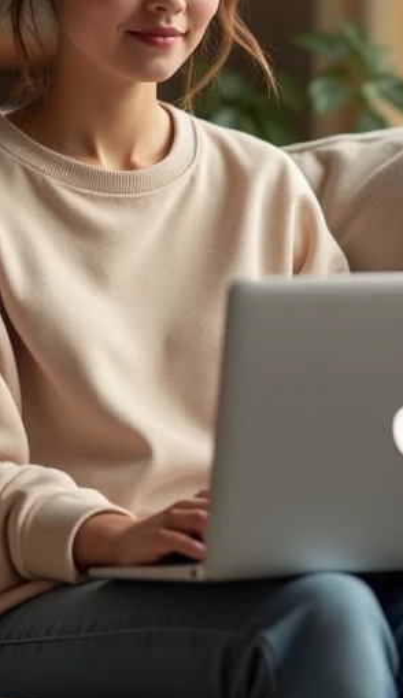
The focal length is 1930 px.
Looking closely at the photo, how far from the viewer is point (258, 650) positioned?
148 cm

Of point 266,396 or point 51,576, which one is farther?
point 51,576

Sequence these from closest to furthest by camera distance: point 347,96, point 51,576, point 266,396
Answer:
1. point 266,396
2. point 51,576
3. point 347,96

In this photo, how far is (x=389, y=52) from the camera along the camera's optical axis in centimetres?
425

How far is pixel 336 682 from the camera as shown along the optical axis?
1418 millimetres

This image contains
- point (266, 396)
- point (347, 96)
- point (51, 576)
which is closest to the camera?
point (266, 396)

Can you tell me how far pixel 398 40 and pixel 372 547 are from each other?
2.95 meters

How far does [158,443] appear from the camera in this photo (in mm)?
1792

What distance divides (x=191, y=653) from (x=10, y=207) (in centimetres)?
50

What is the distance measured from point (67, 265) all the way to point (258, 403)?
1.71 feet

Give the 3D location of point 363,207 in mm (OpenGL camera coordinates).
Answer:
(175, 152, -2081)

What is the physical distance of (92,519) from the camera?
1622 mm

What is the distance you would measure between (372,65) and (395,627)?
2691 millimetres

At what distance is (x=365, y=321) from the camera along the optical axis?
1.37 m

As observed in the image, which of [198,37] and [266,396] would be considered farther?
[198,37]

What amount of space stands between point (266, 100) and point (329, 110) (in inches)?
12.1

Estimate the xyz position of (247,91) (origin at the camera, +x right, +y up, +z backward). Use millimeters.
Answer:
(108, 602, -4501)

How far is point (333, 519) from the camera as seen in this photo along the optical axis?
1.45 m

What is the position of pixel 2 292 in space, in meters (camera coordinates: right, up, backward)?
(-0.19, 0.05, -1.79)

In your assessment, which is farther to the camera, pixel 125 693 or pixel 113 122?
pixel 113 122

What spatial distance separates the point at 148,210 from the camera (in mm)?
1916

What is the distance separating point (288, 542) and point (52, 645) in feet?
0.91

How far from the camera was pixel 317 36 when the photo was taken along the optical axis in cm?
422
